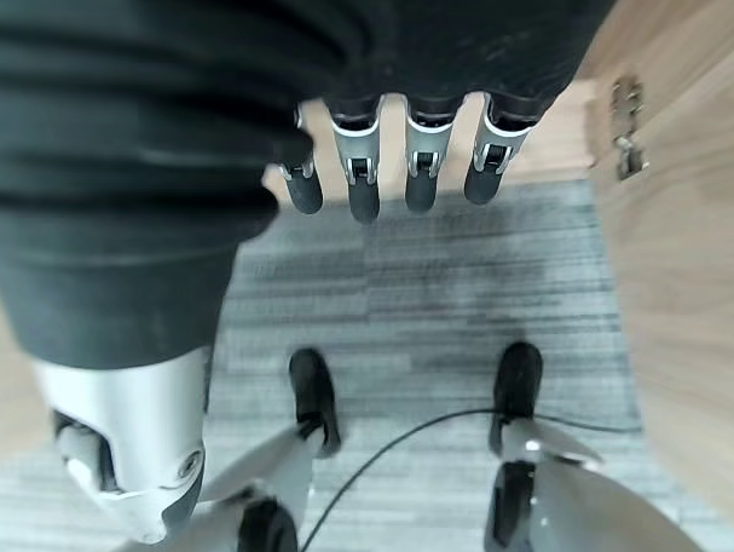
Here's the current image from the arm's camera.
What's the distance to pixel <411, 386> from the camera position (centimetres)?
=> 62.2
Which is closer: pixel <533, 385>, pixel <57, 318>?
=> pixel <57, 318>
depth of pixel <478, 510>
Report lengths in centimetres.
=> 61.1
What's the distance to pixel <235, 414> from the camera position (centimetres)?
=> 65.4
depth check: pixel <641, 234> vs pixel <42, 362>, which is farther
=> pixel <641, 234>
